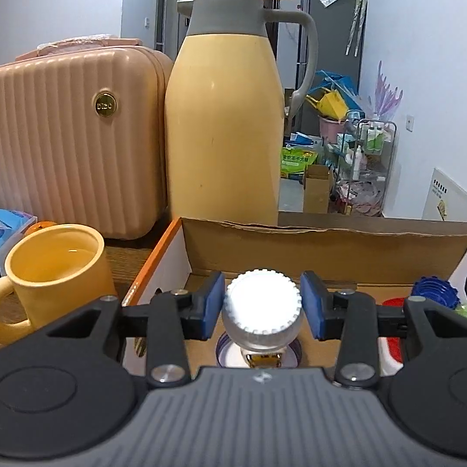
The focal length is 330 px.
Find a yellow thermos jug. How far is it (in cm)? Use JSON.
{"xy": [222, 126], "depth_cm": 32.1}
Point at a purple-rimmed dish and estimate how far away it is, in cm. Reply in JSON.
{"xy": [222, 348], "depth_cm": 24.2}
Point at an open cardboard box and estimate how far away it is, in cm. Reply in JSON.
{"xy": [326, 246], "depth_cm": 32.0}
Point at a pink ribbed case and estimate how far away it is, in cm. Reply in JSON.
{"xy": [61, 135], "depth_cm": 31.2}
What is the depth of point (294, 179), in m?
2.666
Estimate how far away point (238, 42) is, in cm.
30.5
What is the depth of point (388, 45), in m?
1.938
